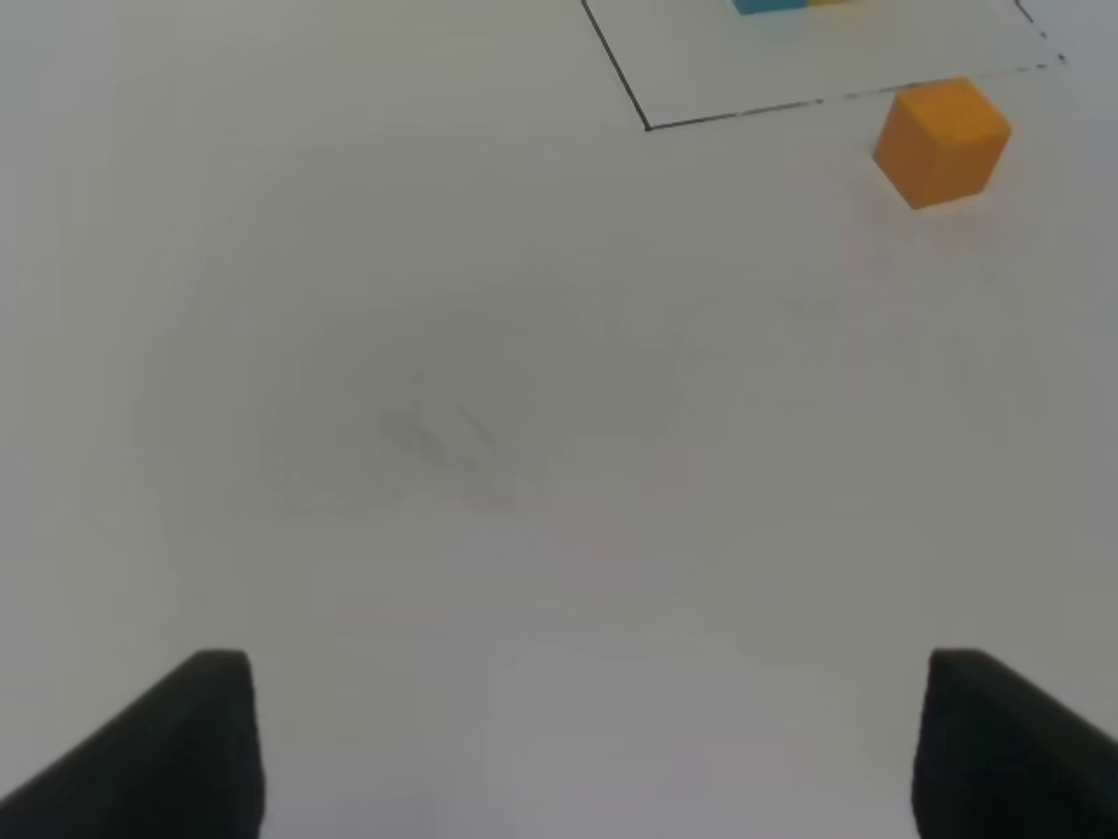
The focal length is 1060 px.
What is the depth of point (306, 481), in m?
0.398
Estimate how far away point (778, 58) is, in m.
0.556
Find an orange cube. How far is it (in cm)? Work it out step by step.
Position in the image: (940, 144)
Edge pixels: (928, 84), (956, 197)
Size in pixels = √((956 − 928)² + (197 − 84)²) = 116 px
Physical size ≈ 5.3 cm
Depth = focal length × physical size / size in pixels = 1060 × 5.3 / 116 = 48.4 cm
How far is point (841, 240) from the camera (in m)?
0.485
